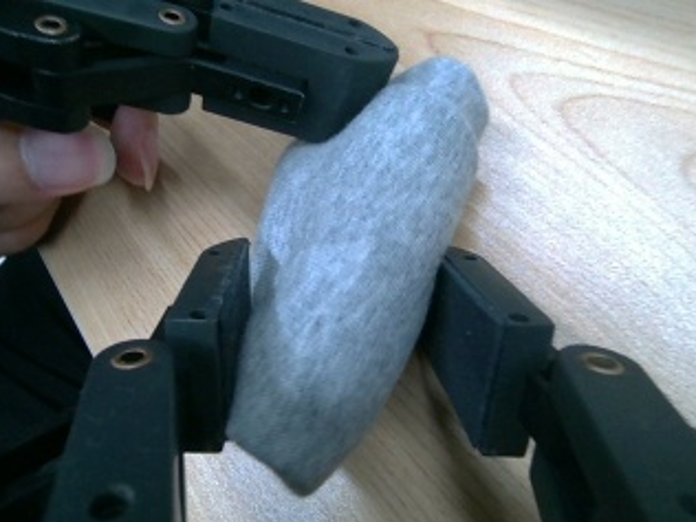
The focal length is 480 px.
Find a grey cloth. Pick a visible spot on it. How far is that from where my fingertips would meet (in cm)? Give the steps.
Where the fingertips would meet: pixel (336, 291), depth ≈ 11.2 cm
Grey cloth: pixel (368, 190), depth ≈ 8.0 cm
Forward = object depth − fingertip depth = 8.0 − 11.2 = -3.2 cm
Right of the fingertips ≈ 0.3 cm
Down from the fingertips ≈ -1.9 cm
Straight-line distance = √(forward² + right² + down²) = √((-3.2)² + 0.3² + (-1.9)²) = 3.7 cm
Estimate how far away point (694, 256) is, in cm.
9.5
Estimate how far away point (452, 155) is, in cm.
8.6
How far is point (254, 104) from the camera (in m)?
0.10
